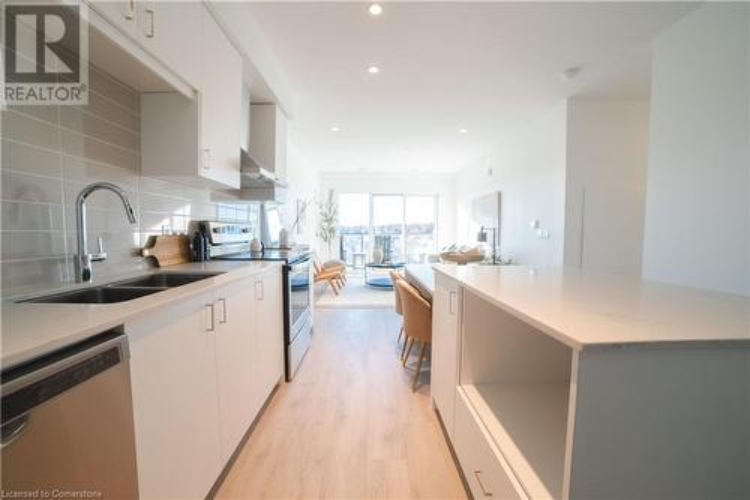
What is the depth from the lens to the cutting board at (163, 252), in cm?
189.6
